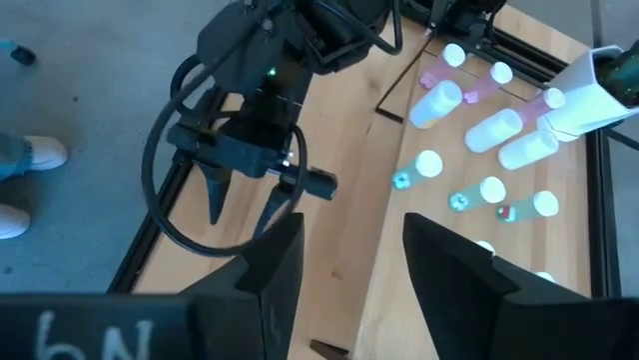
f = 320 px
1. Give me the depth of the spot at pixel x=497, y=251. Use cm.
~37.8 centimetres
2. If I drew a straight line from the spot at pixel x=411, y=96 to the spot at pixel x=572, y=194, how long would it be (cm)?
~46.0 centimetres
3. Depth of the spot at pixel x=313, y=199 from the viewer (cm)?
~49.4 centimetres
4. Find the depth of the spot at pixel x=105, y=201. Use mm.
~1148 millimetres
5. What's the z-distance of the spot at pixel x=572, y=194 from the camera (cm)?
~63.6 centimetres
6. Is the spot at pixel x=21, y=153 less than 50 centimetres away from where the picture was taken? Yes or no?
no
